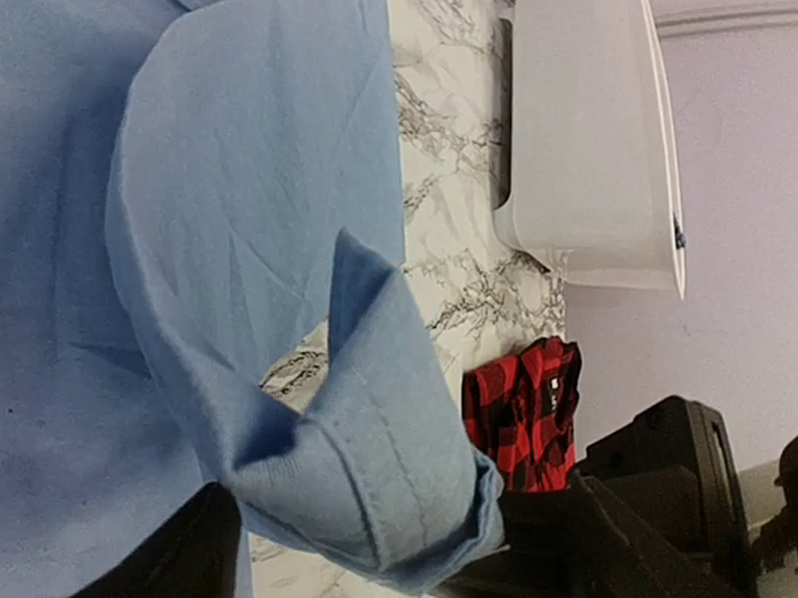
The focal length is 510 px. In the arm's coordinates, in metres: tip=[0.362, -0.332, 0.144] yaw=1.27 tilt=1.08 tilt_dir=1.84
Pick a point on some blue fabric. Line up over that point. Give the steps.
Blue fabric: pixel (54, 444)
Going straight down, the gripper lands at: (108, 405)
Offset right in the image ≈ -0.025 m
Offset up in the image ≈ -0.012 m
Image right, in the arm's axes = (cos(yaw), sin(yaw)) = (cos(1.27), sin(1.27)) = (0.296, 0.955)
Image up, in the arm's axes = (-sin(yaw), cos(yaw)) = (-0.955, 0.296)
Move = offset right × image right + offset up × image up = -0.025 × (0.296, 0.955) + (-0.012) × (-0.955, 0.296) = (0.004, -0.027) m
New position = tip + move = (0.362, -0.332) + (0.004, -0.027) = (0.366, -0.359) m
Length of the move = √(0.004² + (-0.027)²) = 0.027 m
Lined up before moving (within 0.02 m)? 0.027 ≥ 0.02, so no
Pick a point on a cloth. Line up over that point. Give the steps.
Cloth: pixel (522, 396)
Going straight down, the gripper lands at: (108, 405)
Offset right in the image ≈ 0.361 m
Offset up in the image ≈ -0.062 m
Image right, in the arm's axes = (cos(yaw), sin(yaw)) = (cos(1.27), sin(1.27)) = (0.296, 0.955)
Image up, in the arm's axes = (-sin(yaw), cos(yaw)) = (-0.955, 0.296)
Move = offset right × image right + offset up × image up = 0.361 × (0.296, 0.955) + (-0.062) × (-0.955, 0.296) = (0.166, 0.326) m
New position = tip + move = (0.362, -0.332) + (0.166, 0.326) = (0.528, -0.006) m
Length of the move = √(0.166² + 0.326²) = 0.366 m
Lined up before moving (within 0.02 m)? 0.366 ≥ 0.02, so no
